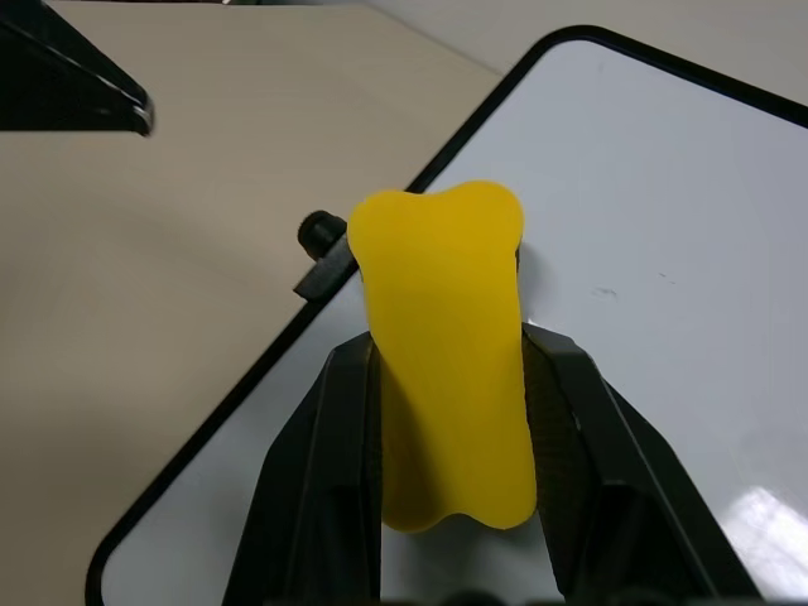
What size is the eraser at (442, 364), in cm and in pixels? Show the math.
True span ≈ 6.2 cm
Opposite edges: (434, 193), (449, 515)
Span in pixels = √((449 − 434)² + (515 − 193)²) = 322 px
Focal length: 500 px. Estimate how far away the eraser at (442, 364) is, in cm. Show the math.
Depth = focal length × true span ÷ span in pixels = 500 × 6.2 ÷ 322 = 9.6 cm
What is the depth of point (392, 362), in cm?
9.4
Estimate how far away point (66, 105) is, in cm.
8.7
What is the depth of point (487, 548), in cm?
9.9
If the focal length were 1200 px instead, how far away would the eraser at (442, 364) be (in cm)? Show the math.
Depth = focal length × true span ÷ span in pixels = 1200 × 6.2 ÷ 322 = 23.1 cm
